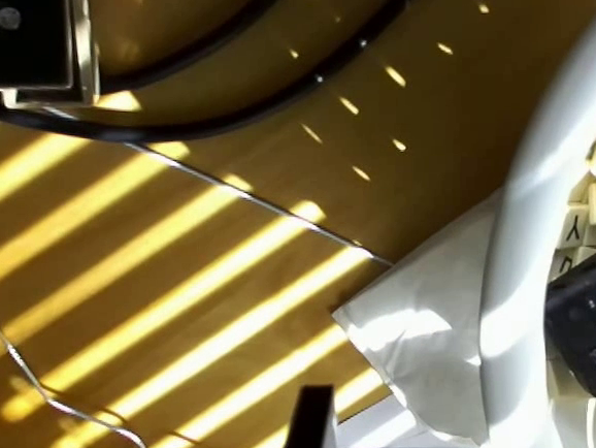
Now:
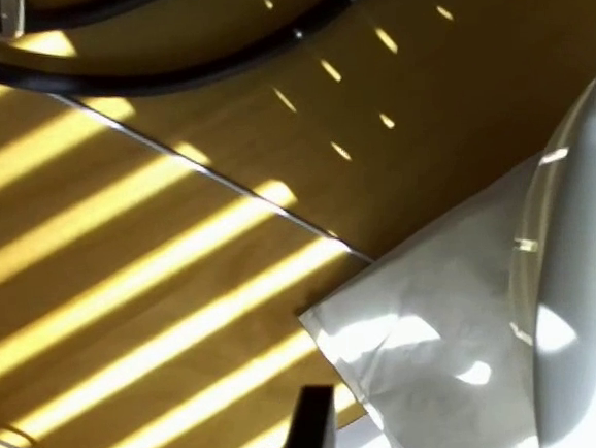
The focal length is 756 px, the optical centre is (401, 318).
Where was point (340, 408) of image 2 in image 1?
[370, 388]
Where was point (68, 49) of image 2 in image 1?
[135, 104]
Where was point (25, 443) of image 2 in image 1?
[118, 422]
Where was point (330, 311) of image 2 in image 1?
[357, 308]
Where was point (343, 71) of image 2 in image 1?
[360, 106]
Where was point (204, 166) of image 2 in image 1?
[248, 193]
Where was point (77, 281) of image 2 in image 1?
[151, 291]
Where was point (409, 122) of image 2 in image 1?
[418, 145]
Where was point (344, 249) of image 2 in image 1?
[368, 255]
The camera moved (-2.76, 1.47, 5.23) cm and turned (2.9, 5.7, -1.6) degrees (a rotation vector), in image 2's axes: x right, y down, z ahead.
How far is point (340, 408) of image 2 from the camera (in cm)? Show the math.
Match in image 1: (370, 388)
Lens distortion: small
With the camera's turn undone = (370, 388) rotated by (-2.9, -5.7, 1.6) degrees = (291, 426)
Shift in x = 291 − 340 = -49 px
Pixels from centre = 291 − 401 = -110 px
Depth = (focal length × move right − pixels from centre × move ahead) ÷ shift = (756 × (-2.76) − (-110) × 5.23) ÷ (-49) = (-2086.56 − (-575.3)) ÷ (-49) = -1511.26 ÷ (-49) = 30.8 cm
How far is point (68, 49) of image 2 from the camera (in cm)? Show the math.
Match in image 1: (135, 104)
Lens distortion: small
With the camera's turn undone = (135, 104) rotated by (-2.9, -5.7, 1.6) degrees = (57, 128)
Shift in y = 128 − 49 = 79 px
Pixels from centre = 128 − 318 = -190 px
Depth = (focal length × move down − pixels from centre × move ahead) ÷ shift = (756 × 1.47 − (-190) × 5.23) ÷ 79 = (1111.32 − (-993.7)) ÷ 79 = 2105.02 ÷ 79 = 26.6 cm
